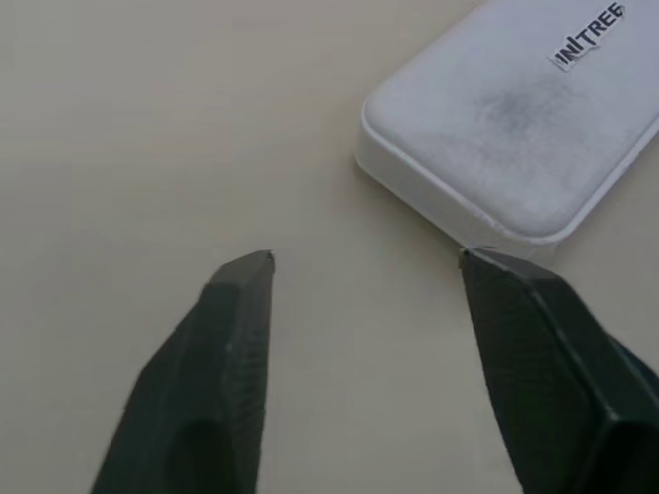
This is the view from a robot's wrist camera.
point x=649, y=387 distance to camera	62 millimeters
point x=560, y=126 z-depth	157 millimeters
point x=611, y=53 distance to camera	174 millimeters
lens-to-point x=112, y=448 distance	60 millimeters
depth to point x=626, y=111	162 millimeters
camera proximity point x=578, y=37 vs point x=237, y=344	Point x=237, y=344
